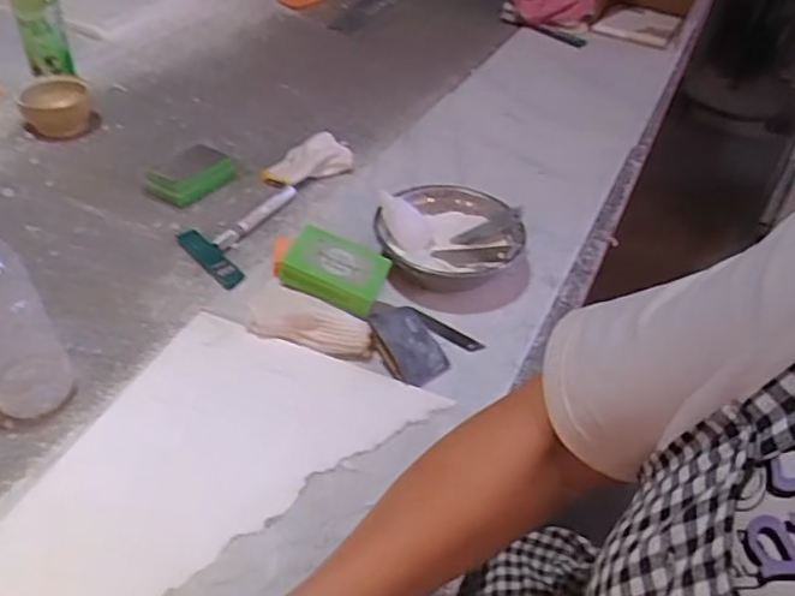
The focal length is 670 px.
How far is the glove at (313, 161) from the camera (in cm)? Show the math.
Endpoints: (261, 173), (353, 154)
Actual size ≈ 12.7 cm
Apparent size = √((353 − 261)² + (173 − 154)²) = 94 px
Depth = focal length × actual size ÷ apparent size = 670 × 12.7 ÷ 94 = 90.5 cm
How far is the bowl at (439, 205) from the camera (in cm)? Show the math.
Endpoints: (374, 233), (524, 230)
Actual size ≈ 16.9 cm
Apparent size = √((524 − 374)² + (233 − 230)²) = 150 px
Depth = focal length × actual size ÷ apparent size = 670 × 16.9 ÷ 150 = 75.5 cm
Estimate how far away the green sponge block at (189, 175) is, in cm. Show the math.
Endpoints: (153, 196), (225, 154)
Actual size ≈ 10.7 cm
Apparent size = √((225 − 153)² + (196 − 154)²) = 83 px
Depth = focal length × actual size ÷ apparent size = 670 × 10.7 ÷ 83 = 86.4 cm
